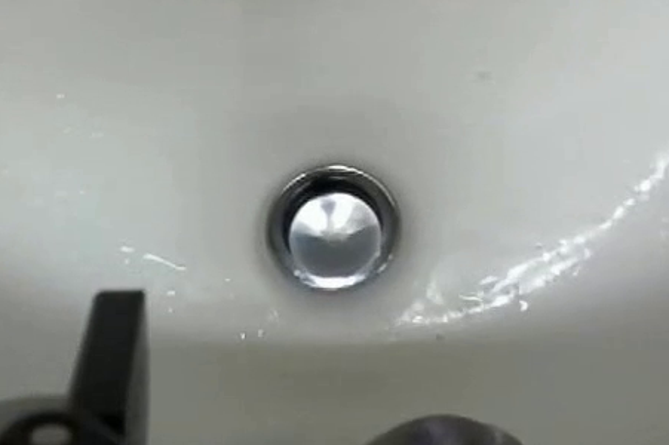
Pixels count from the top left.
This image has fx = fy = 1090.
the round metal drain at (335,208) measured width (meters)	0.035
